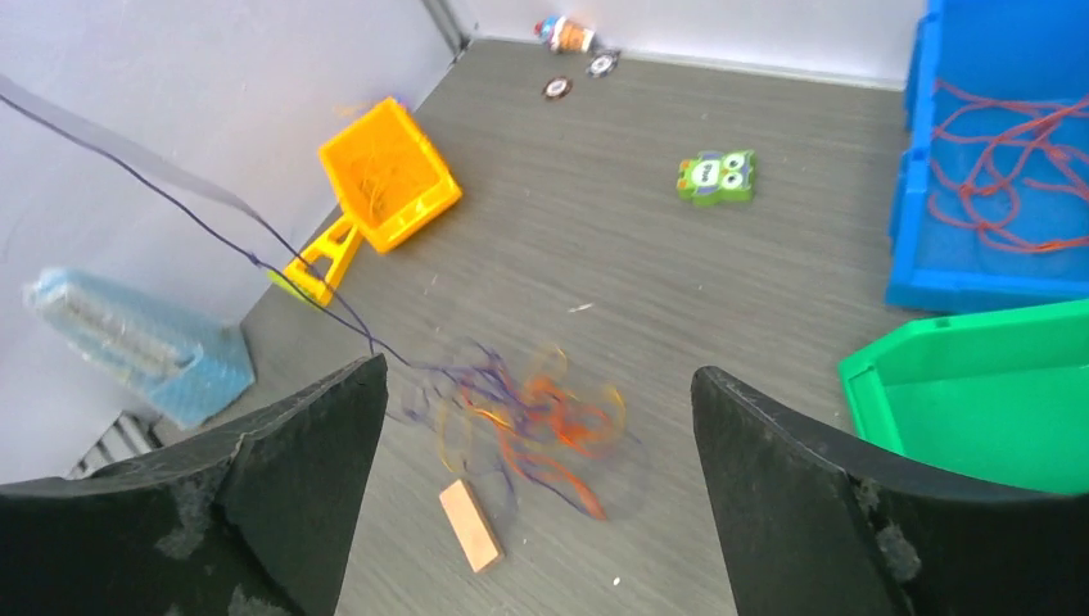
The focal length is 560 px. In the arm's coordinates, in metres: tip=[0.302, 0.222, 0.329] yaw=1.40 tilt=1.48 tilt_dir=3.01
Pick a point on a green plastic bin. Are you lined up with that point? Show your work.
Green plastic bin: pixel (966, 388)
Going straight down, the gripper lands at: (704, 562)
Error right in the image ≈ 0.195 m
Error up in the image ≈ 0.100 m
Image right, in the arm's axes = (cos(yaw), sin(yaw)) = (cos(1.40), sin(1.40)) = (0.170, 0.985)
Image up, in the arm's axes = (-sin(yaw), cos(yaw)) = (-0.985, 0.170)
Move = error right * image right + error up * image up = 0.195 * (0.170, 0.985) + 0.100 * (-0.985, 0.170) = (-0.065, 0.209) m
New position = tip + move = (0.302, 0.222) + (-0.065, 0.209) = (0.237, 0.431) m
Length of the move = sqrt((-0.065)^2 + 0.209^2) = 0.219 m
Lined up (within 0.02 m)? 0.219 >= 0.02, so no
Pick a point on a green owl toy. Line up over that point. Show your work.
Green owl toy: pixel (715, 176)
Going straight down, the gripper lands at: (704, 562)
Error right in the image ≈ 0.065 m
Error up in the image ≈ 0.332 m
Image right, in the arm's axes = (cos(yaw), sin(yaw)) = (cos(1.40), sin(1.40)) = (0.170, 0.985)
Image up, in the arm's axes = (-sin(yaw), cos(yaw)) = (-0.985, 0.170)
Move = error right * image right + error up * image up = 0.065 * (0.170, 0.985) + 0.332 * (-0.985, 0.170) = (-0.316, 0.120) m
New position = tip + move = (0.302, 0.222) + (-0.316, 0.120) = (-0.014, 0.342) m
Length of the move = sqrt((-0.316)^2 + 0.120^2) = 0.338 m
Lined up already (within 0.02 m)? 0.338 >= 0.02, so no
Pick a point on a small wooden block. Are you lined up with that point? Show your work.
Small wooden block: pixel (482, 548)
Going straight down, the gripper lands at: (704, 562)
Error right in the image ≈ -0.171 m
Error up in the image ≈ 0.017 m
Image right, in the arm's axes = (cos(yaw), sin(yaw)) = (cos(1.40), sin(1.40)) = (0.170, 0.985)
Image up, in the arm's axes = (-sin(yaw), cos(yaw)) = (-0.985, 0.170)
Move = error right * image right + error up * image up = -0.171 * (0.170, 0.985) + 0.017 * (-0.985, 0.170) = (-0.046, -0.166) m
New position = tip + move = (0.302, 0.222) + (-0.046, -0.166) = (0.256, 0.056) m
Length of the move = sqrt((-0.046)^2 + (-0.166)^2) = 0.172 m
Lined up (within 0.02 m)? 0.172 >= 0.02, so no
